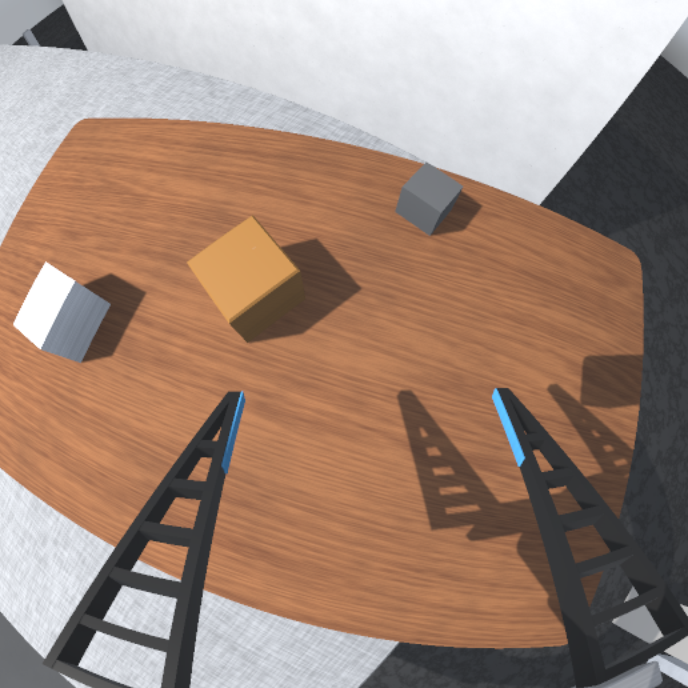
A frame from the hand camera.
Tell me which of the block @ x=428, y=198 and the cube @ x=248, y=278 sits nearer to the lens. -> The cube.
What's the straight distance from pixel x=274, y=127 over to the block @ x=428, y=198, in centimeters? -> Roughly 14.1 cm.
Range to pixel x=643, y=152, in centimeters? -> Roughly 137.4 cm.
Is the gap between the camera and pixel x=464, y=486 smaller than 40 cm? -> Yes.
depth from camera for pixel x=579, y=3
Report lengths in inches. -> Roughly 9.5 in.
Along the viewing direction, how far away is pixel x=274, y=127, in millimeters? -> Roughly 247 mm.
